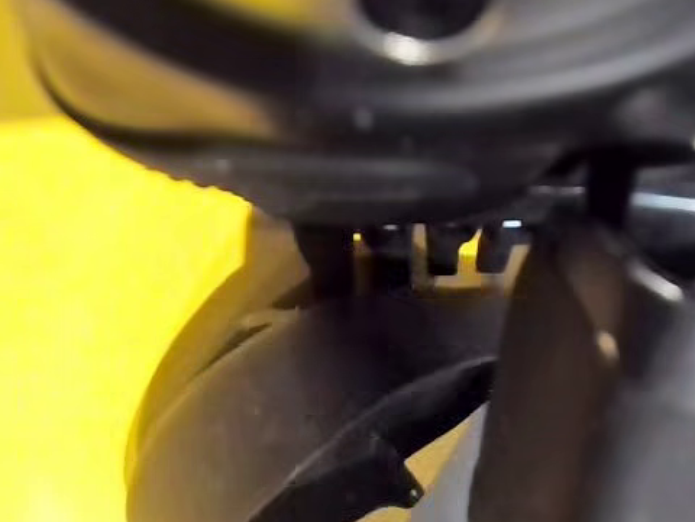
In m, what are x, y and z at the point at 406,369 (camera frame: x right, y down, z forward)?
(0.013, 0.024, 0.093)

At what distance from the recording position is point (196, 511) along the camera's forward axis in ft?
0.33

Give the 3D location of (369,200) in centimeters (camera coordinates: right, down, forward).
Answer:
(0.4, -0.9, 6.6)

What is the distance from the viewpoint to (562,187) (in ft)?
0.19

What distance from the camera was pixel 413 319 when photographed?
0.10 meters

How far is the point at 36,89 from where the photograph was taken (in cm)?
8.2

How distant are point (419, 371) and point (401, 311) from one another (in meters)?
0.02

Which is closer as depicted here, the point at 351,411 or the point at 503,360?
the point at 503,360

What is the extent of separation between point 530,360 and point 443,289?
5.5 cm

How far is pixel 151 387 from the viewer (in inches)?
5.15

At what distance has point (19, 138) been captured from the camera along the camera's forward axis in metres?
0.09

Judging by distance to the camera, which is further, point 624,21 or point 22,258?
point 22,258

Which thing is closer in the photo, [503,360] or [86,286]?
[503,360]

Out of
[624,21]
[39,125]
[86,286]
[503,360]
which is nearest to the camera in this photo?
[624,21]

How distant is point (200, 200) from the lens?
11.2cm

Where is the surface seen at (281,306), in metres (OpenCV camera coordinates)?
(-0.017, 0.012, 0.117)

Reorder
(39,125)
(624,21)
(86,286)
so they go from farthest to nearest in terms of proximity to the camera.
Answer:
(86,286), (39,125), (624,21)

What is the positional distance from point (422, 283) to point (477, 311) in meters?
0.02

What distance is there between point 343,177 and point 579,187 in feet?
0.10

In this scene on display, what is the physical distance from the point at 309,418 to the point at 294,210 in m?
0.05

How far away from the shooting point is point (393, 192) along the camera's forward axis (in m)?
0.06

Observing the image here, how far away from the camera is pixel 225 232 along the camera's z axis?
12.1 cm

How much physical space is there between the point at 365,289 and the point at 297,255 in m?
0.02
